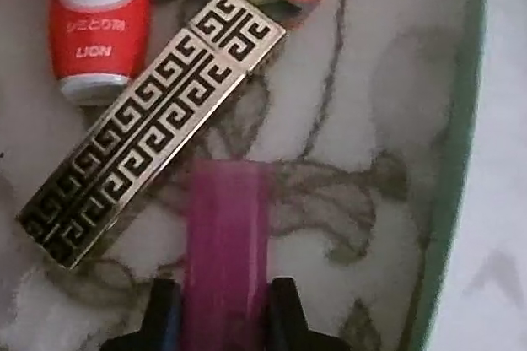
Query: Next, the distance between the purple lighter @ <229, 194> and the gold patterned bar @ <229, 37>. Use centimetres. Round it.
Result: 4
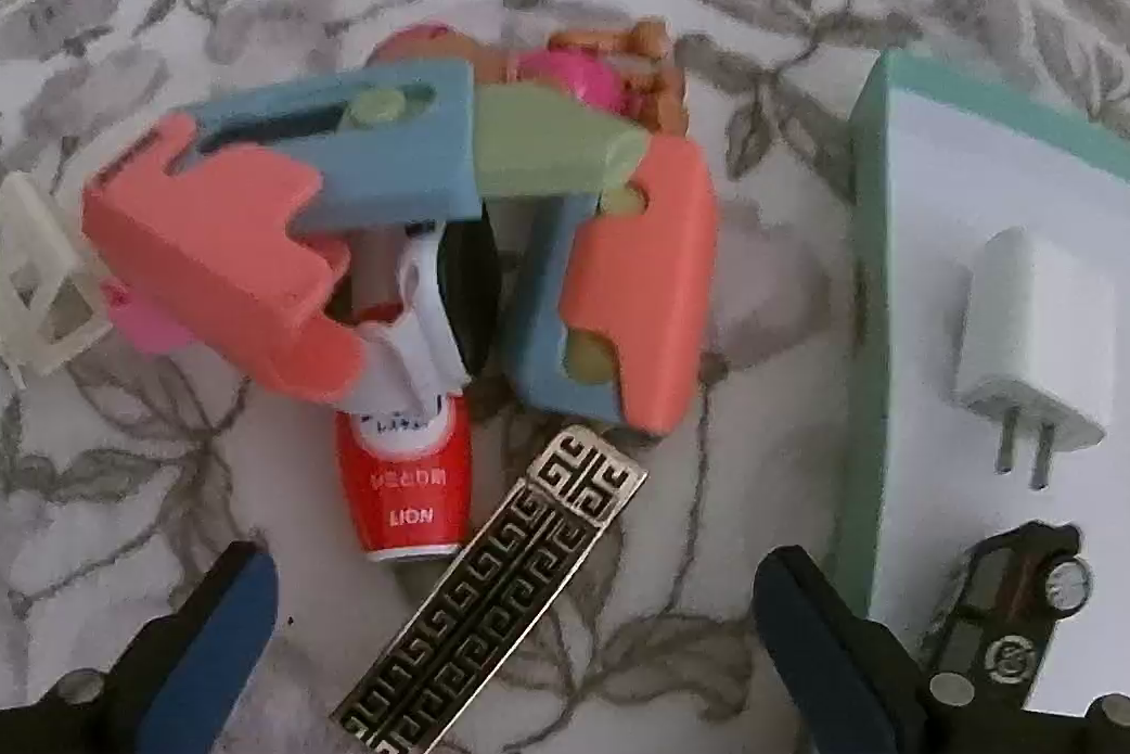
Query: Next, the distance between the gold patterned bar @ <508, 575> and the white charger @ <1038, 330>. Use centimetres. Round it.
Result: 13
